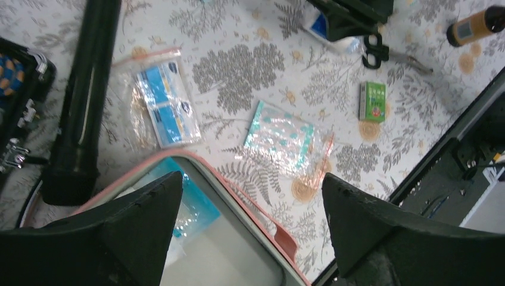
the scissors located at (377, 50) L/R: right
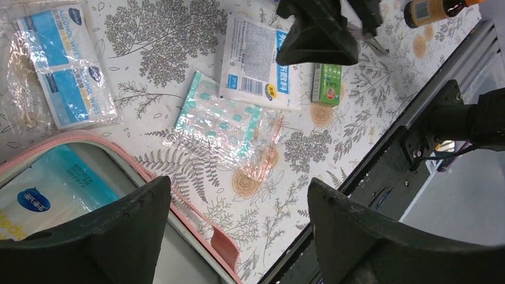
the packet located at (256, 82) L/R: right
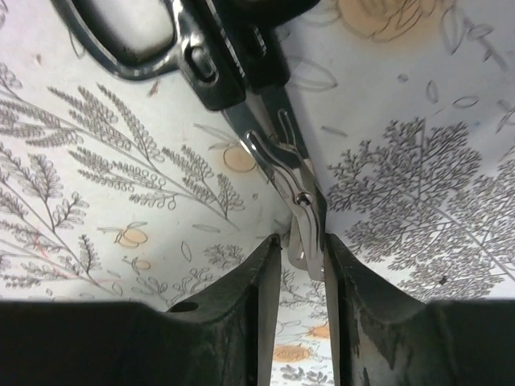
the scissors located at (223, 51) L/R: left
